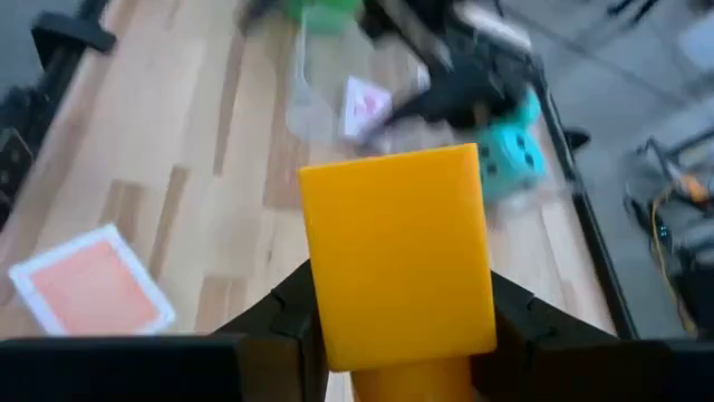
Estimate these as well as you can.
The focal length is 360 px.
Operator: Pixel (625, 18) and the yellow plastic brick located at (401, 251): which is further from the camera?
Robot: pixel (625, 18)
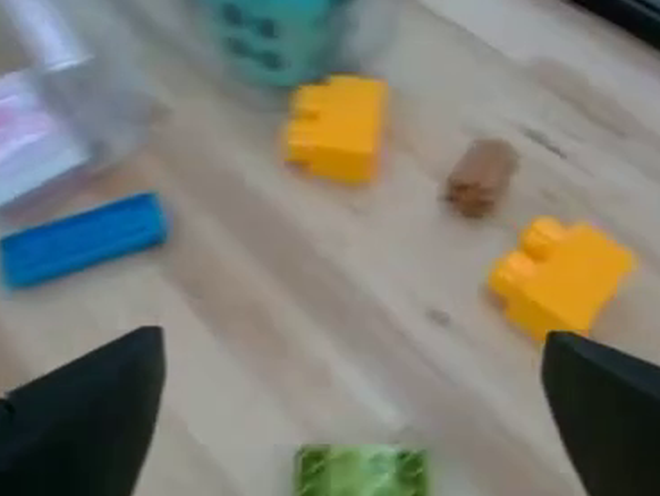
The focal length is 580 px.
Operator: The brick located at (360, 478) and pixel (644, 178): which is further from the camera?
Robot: pixel (644, 178)
